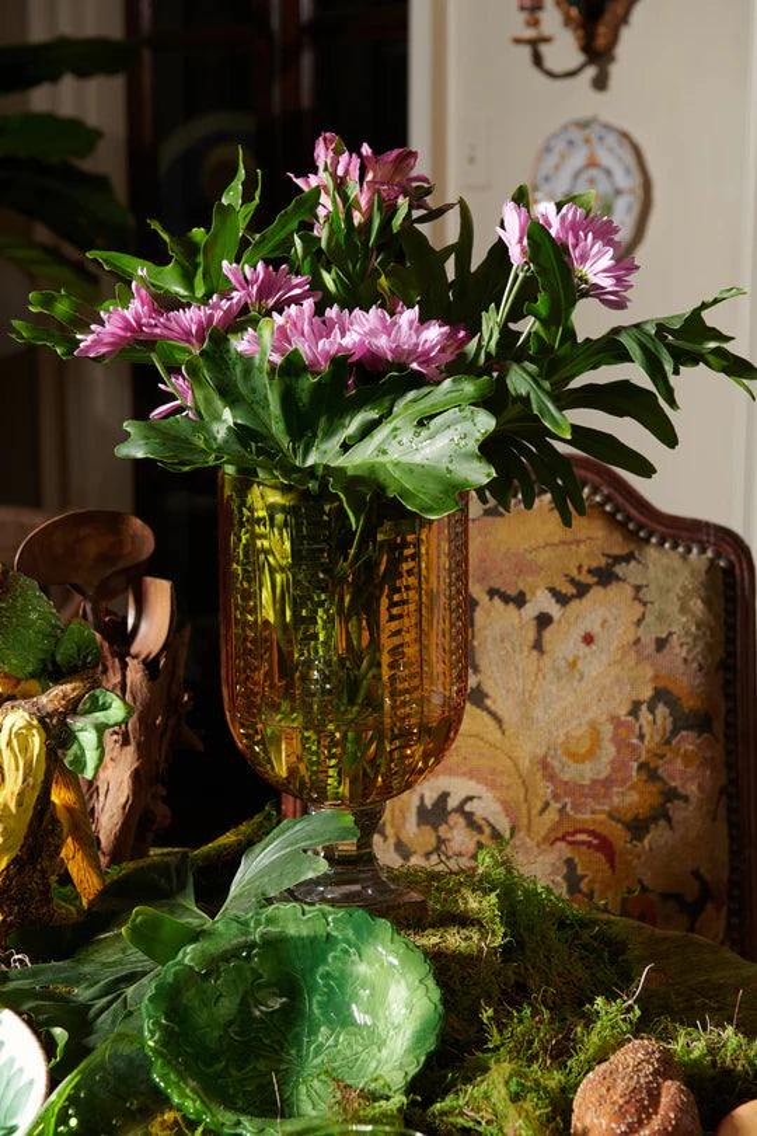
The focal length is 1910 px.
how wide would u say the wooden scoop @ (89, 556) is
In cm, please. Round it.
10 centimetres
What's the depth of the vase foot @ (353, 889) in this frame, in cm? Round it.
137 centimetres
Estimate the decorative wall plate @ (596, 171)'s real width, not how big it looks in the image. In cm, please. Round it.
21 centimetres
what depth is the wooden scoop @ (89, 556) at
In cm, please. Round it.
158 centimetres
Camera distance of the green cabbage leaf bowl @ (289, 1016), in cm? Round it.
121 centimetres
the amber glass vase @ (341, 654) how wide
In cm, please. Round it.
17 centimetres
